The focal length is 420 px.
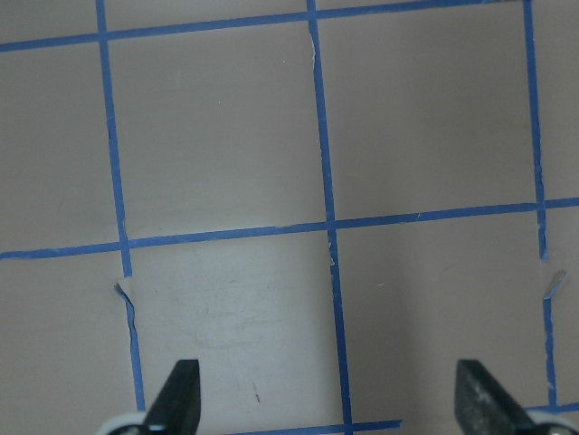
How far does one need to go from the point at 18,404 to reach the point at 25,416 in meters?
0.016

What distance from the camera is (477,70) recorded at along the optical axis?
0.473 meters

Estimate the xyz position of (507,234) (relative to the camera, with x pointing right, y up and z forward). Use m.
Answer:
(0.247, -0.020, 0.481)

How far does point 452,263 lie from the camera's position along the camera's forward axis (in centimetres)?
48.3

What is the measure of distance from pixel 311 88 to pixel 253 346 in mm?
305

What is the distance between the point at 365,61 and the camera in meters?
0.474

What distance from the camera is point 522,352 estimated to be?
0.487 metres

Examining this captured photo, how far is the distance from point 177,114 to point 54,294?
0.835 ft

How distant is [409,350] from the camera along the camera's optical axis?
1.601ft

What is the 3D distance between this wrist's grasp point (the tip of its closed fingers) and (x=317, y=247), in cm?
32.4

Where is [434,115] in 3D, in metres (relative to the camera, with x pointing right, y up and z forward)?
(0.160, 0.115, 0.476)

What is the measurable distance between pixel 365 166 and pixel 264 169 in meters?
0.115

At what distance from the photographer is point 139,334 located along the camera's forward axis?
489 mm

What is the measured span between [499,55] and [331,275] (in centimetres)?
31.4

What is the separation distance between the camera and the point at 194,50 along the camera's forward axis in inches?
18.66

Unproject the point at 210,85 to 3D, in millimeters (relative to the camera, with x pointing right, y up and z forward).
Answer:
(-95, 149, 476)

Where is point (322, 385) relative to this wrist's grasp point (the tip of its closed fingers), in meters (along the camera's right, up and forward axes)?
(0.022, -0.139, 0.330)

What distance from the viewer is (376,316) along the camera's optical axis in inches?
19.15

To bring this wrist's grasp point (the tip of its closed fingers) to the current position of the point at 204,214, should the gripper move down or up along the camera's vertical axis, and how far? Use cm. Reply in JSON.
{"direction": "up", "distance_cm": 6.1}

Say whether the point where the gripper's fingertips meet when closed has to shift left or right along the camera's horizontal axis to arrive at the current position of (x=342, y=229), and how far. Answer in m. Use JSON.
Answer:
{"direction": "right", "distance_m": 0.044}

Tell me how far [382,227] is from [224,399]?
0.272 meters

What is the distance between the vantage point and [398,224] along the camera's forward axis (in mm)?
482
